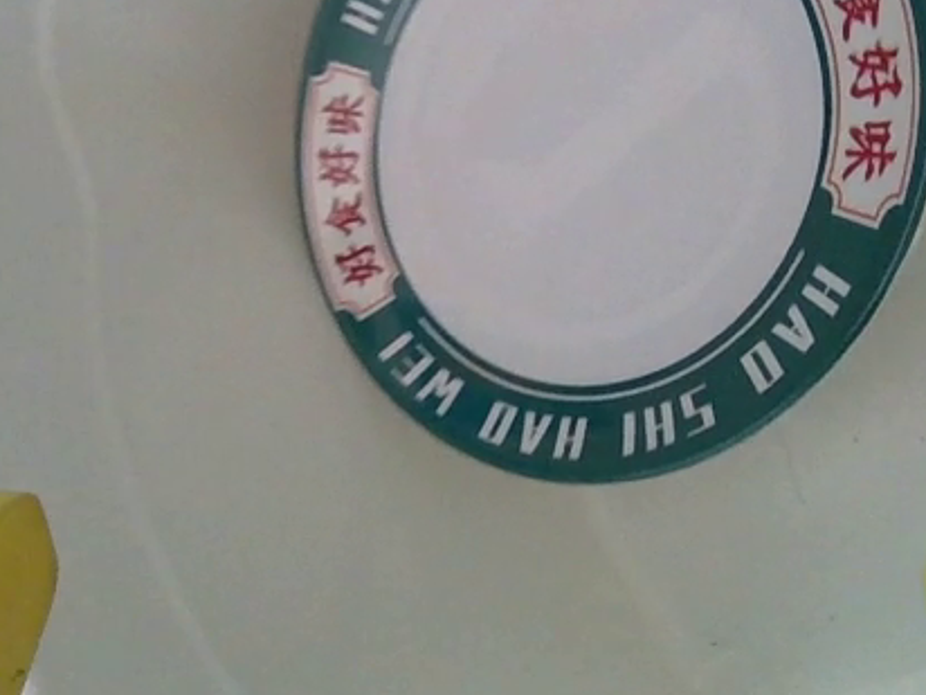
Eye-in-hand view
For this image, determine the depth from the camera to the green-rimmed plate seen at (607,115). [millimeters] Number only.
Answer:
240
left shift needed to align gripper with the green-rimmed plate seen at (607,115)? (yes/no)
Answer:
no
